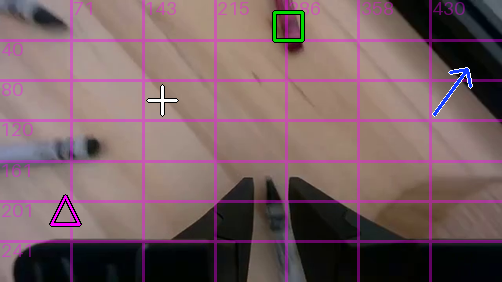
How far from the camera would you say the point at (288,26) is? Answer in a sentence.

I'd estimate 12.5 cm.

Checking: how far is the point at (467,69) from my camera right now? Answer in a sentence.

The camera is 13.5 cm from the point at (467,69).

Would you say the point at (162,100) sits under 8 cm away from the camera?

No.

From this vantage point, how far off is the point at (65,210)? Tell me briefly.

10.5 cm.

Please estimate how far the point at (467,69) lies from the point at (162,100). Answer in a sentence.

That's roughly 16.0 cm.

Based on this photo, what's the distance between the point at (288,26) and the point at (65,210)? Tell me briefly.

Estimated: 13.1 cm.

